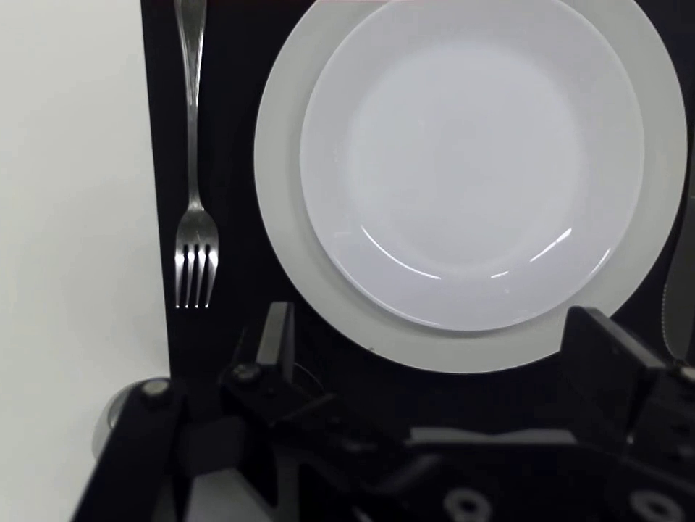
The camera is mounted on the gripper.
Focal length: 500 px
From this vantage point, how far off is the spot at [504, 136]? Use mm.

291

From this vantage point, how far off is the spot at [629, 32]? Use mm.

279

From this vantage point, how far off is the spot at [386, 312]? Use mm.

286

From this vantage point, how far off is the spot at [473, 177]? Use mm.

293

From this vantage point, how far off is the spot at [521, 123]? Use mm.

290

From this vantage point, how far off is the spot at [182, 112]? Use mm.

289

